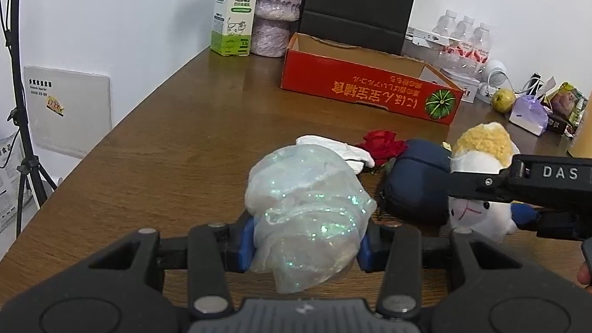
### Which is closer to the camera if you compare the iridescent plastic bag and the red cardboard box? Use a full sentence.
Between the iridescent plastic bag and the red cardboard box, the lens is nearest to the iridescent plastic bag.

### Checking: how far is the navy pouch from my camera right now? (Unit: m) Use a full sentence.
The distance from the camera to the navy pouch comes out to 0.280 m.

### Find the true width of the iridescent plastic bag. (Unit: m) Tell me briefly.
Measured across, the iridescent plastic bag comes to 0.046 m.

